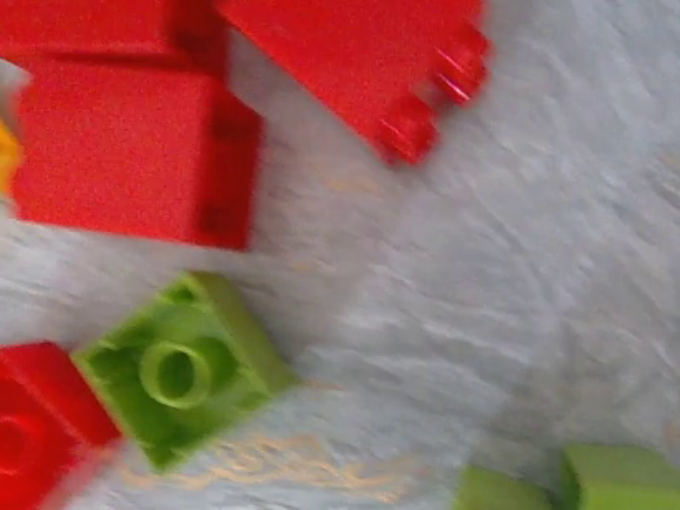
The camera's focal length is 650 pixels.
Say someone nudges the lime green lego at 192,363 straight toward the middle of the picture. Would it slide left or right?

Right

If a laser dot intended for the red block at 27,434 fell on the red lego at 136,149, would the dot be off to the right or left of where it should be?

Right

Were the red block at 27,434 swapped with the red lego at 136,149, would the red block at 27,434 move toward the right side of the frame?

Yes

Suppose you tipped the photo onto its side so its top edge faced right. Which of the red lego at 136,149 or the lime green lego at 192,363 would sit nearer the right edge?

The red lego

